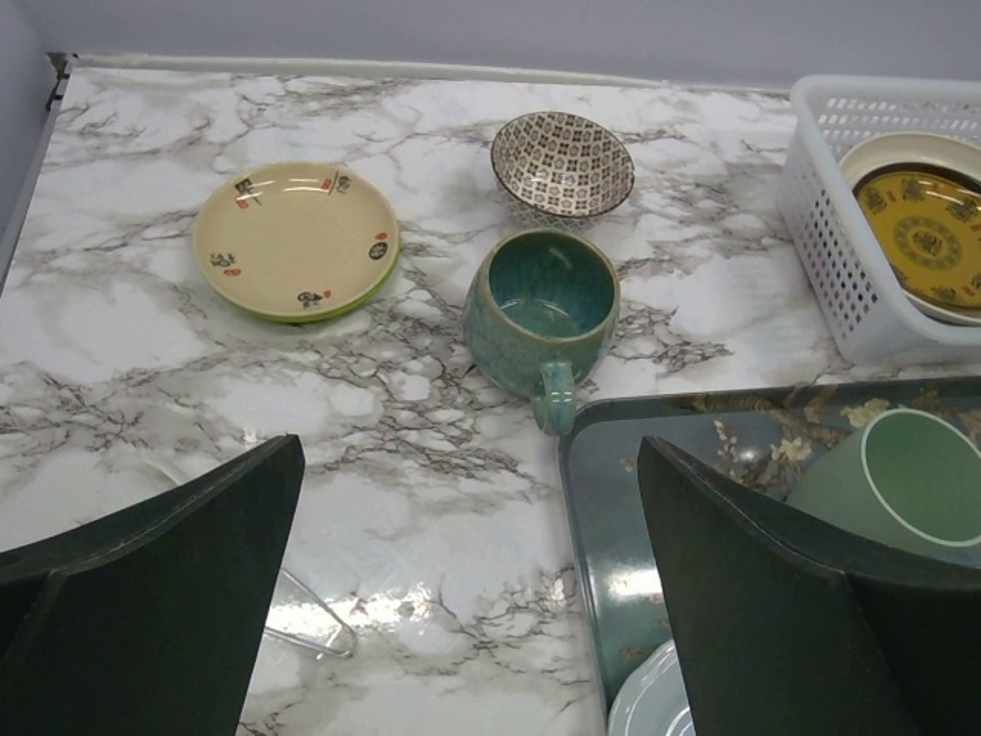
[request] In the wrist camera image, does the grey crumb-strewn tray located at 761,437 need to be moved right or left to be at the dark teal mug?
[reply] left
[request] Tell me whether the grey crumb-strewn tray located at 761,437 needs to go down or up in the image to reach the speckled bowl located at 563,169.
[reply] up
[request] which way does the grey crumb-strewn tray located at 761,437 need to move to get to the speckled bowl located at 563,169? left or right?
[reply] left
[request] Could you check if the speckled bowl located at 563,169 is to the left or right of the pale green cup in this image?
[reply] left
